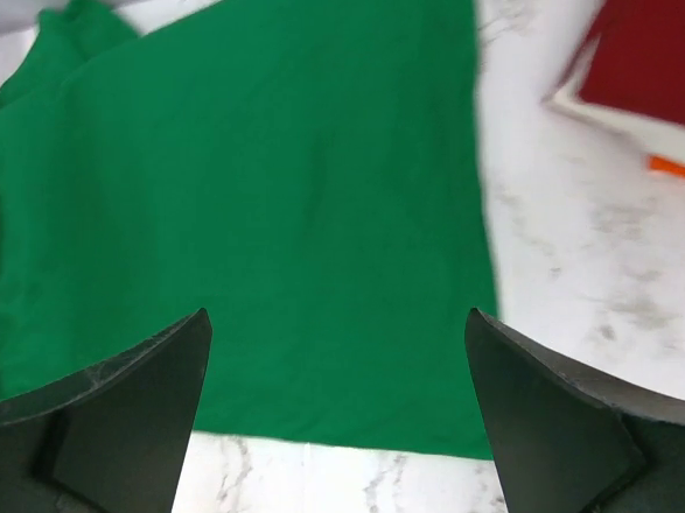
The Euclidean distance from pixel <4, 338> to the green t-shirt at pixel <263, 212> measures 33.2 cm.
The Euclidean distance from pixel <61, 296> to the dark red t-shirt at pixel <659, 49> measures 54.8 cm.
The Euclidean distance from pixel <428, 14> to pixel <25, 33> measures 48.7 cm.
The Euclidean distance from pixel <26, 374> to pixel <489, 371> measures 53.1 cm.
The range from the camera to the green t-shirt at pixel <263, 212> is 42.1 cm.
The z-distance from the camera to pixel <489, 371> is 12.6 cm.
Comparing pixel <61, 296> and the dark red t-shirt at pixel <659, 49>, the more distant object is pixel <61, 296>.
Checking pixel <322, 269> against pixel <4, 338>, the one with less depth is pixel <322, 269>.
